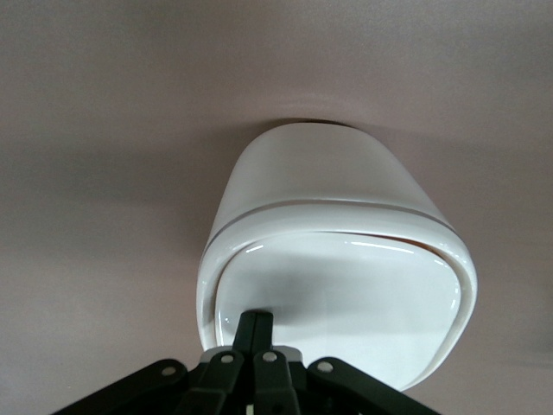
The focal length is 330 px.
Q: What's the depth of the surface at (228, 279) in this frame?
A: It's about 14.1 cm away.
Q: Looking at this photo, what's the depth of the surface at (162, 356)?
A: Looks like 40.5 cm.
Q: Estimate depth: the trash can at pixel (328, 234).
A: Estimated at 12.9 cm.
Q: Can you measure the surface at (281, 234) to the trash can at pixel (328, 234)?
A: Straight line: 1.8 cm.
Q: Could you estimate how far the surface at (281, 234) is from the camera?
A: It's roughly 13.1 cm from the lens.
